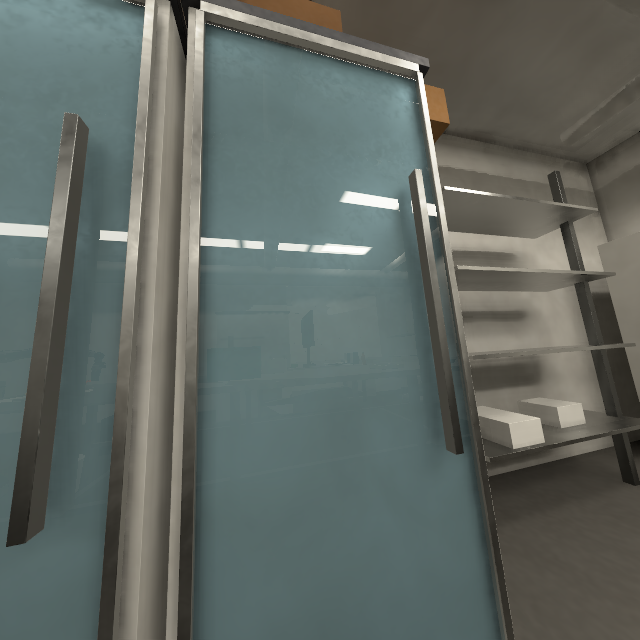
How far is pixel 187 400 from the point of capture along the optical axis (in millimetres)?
504

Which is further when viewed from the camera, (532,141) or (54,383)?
(532,141)

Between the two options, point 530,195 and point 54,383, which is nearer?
point 54,383

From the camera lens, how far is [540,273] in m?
1.585

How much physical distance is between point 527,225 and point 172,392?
2833 mm

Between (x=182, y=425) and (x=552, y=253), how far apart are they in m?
3.672

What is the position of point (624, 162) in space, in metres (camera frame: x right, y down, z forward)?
(3.589, -1.857, 2.661)

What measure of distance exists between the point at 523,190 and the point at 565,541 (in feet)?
10.405

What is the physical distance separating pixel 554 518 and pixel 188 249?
2.408m

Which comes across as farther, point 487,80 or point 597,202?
point 597,202

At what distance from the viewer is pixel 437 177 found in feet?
2.620

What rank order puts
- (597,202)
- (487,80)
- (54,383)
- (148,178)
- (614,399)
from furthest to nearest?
(597,202) → (487,80) → (614,399) → (148,178) → (54,383)

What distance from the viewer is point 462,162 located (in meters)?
2.424

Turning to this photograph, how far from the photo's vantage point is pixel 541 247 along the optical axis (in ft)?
8.191

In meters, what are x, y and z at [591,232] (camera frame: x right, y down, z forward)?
(3.315, -1.068, 2.756)

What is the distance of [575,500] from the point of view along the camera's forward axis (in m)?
1.533

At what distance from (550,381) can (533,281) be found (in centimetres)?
114.6

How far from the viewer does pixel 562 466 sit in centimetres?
195.6

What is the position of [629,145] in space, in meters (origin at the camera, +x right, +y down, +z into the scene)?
(3.595, -2.027, 2.622)

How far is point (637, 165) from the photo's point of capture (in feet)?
8.432

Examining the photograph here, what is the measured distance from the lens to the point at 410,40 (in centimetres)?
168.1

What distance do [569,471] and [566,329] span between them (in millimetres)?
1366

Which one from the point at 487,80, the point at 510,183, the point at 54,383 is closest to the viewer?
the point at 54,383
